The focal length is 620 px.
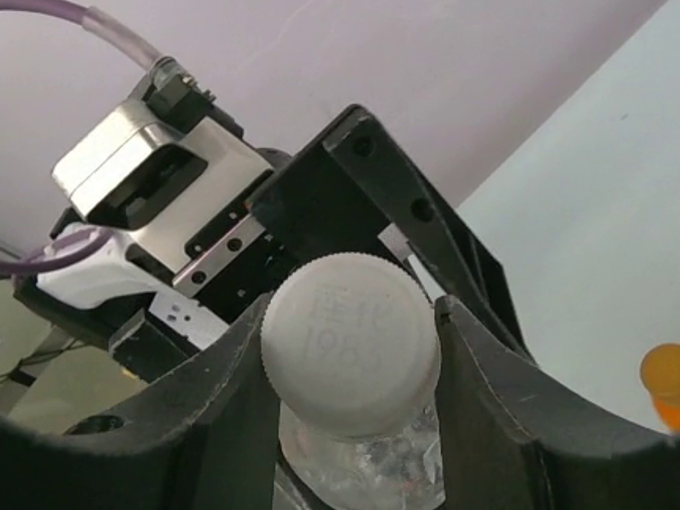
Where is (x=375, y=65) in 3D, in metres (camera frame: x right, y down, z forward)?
(0.046, -0.247, 0.790)

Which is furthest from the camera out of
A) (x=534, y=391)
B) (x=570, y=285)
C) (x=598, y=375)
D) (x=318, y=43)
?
(x=318, y=43)

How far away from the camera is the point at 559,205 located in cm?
72.4

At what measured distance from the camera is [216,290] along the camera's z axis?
10.56 inches

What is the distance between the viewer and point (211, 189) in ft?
0.808

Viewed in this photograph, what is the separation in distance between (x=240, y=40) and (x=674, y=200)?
0.520 m

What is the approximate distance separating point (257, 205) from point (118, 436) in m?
0.178

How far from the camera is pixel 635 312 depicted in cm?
58.1

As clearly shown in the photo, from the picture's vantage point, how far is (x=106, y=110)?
0.728 meters

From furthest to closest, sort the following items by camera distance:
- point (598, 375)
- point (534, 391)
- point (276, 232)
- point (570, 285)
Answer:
1. point (570, 285)
2. point (598, 375)
3. point (276, 232)
4. point (534, 391)

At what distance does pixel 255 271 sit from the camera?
0.869 feet

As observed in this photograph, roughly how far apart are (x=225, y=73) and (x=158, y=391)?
0.719 meters

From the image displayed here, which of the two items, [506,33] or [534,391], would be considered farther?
[506,33]

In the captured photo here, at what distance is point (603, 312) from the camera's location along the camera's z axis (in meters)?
0.606

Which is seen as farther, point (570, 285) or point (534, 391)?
point (570, 285)

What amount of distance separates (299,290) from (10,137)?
2.370 feet

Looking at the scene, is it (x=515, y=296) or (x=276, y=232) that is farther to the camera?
(x=515, y=296)

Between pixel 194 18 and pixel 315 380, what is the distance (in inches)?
27.04

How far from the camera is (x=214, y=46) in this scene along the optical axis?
0.734 metres

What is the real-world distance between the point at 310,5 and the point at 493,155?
13.77 inches

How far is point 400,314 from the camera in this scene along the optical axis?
11.7 centimetres

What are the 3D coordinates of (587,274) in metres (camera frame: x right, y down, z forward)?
(0.263, 0.021, 0.643)

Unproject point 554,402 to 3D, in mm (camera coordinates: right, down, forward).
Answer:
(28, 19, 79)
